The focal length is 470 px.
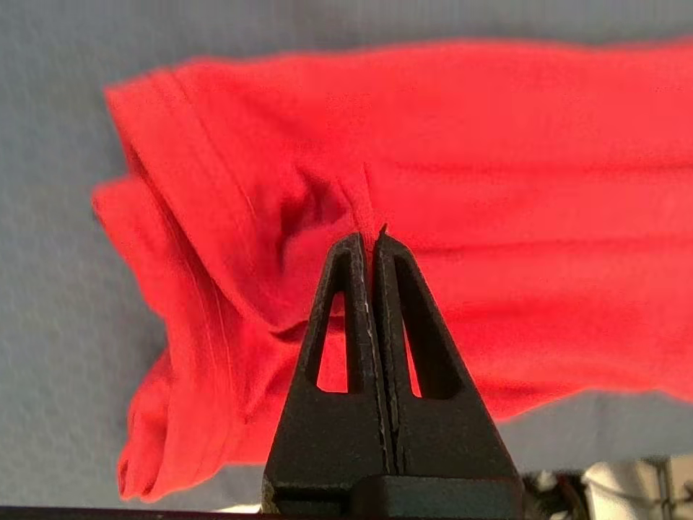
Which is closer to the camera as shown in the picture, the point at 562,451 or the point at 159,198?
the point at 159,198

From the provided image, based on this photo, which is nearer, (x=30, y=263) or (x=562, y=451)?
(x=30, y=263)

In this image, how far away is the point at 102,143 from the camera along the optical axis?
0.540ft

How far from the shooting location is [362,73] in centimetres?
16.5

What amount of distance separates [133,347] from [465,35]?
17.8 centimetres

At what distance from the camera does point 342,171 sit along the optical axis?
0.545 feet

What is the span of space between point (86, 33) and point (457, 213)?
5.88 inches

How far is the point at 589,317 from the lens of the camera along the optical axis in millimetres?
191

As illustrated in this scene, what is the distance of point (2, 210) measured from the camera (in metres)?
0.16

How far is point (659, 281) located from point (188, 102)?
0.644 feet

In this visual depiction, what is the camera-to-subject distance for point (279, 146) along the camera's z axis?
16.3 centimetres

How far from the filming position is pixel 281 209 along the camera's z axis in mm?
163

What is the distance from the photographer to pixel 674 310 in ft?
0.66

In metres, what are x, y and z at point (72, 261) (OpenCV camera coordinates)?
(-0.101, 0.001, 0.167)

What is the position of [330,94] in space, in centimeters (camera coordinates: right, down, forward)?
(-0.6, -5.7, 16.2)

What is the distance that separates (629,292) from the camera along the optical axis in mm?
195

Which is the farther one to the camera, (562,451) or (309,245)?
(562,451)

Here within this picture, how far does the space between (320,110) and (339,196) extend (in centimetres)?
3.1

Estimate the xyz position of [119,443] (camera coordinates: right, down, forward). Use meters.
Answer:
(-0.093, 0.075, 0.185)

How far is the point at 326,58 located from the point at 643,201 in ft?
0.45

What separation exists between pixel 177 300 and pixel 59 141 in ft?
0.24
